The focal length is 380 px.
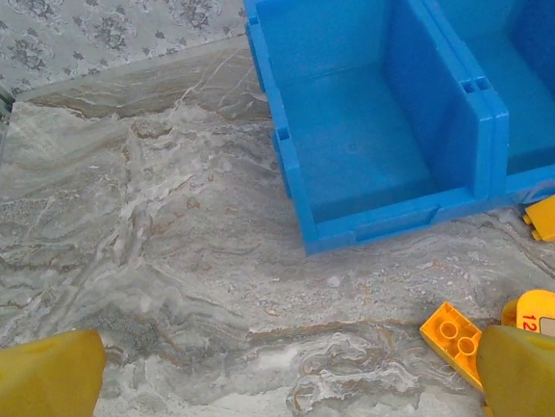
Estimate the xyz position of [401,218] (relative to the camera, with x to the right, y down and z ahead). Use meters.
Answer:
(0.099, 0.008, 0.299)

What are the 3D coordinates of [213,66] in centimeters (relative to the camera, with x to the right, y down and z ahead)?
(-8.3, -18.2, 48.6)

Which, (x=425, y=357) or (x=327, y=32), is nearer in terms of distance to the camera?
(x=425, y=357)

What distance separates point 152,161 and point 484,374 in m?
0.403

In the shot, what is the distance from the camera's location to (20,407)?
0.222 feet

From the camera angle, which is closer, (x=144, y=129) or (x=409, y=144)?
(x=409, y=144)

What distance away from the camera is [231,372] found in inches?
12.50

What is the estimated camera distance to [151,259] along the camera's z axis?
1.232 feet

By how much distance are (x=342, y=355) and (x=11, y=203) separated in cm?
40.2

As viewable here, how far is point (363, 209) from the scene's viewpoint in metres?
0.363

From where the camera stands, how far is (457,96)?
287 mm

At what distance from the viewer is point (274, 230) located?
0.370 m

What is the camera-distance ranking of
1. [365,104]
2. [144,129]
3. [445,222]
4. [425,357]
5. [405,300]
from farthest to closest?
[144,129], [365,104], [445,222], [405,300], [425,357]

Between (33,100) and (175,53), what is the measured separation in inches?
7.95

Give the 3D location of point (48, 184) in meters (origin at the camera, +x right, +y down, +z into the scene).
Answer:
(-0.266, -0.028, 0.438)

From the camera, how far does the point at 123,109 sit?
47.5 centimetres

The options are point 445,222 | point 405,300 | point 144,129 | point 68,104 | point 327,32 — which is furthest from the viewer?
point 68,104

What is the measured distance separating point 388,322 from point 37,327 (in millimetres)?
326

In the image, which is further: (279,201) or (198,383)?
(279,201)

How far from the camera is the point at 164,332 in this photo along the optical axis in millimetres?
341

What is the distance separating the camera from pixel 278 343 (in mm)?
322

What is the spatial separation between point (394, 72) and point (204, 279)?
11.49 inches

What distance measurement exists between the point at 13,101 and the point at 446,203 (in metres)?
0.593
